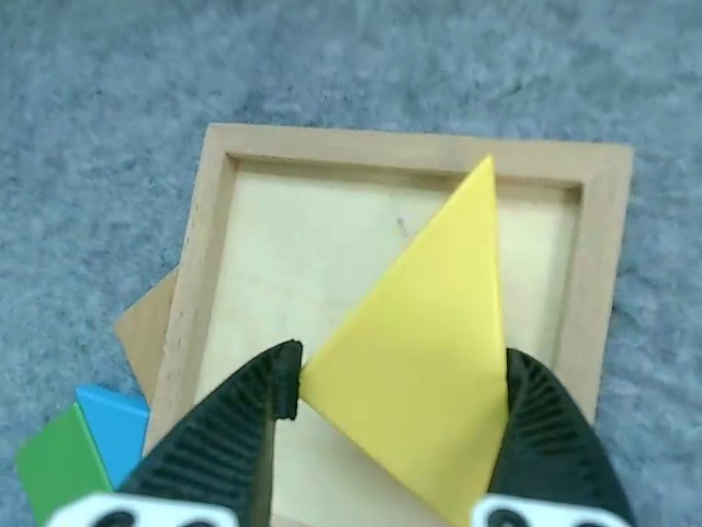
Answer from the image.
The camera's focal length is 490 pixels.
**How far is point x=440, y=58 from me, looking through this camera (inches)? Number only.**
5.5

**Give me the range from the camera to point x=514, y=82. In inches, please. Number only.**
5.2

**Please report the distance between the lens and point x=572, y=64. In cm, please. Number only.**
12.7

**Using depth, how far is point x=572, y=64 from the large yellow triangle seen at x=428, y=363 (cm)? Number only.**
8.6

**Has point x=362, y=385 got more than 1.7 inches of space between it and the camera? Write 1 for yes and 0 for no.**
1

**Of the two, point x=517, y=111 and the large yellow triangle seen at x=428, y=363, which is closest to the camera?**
large yellow triangle seen at x=428, y=363

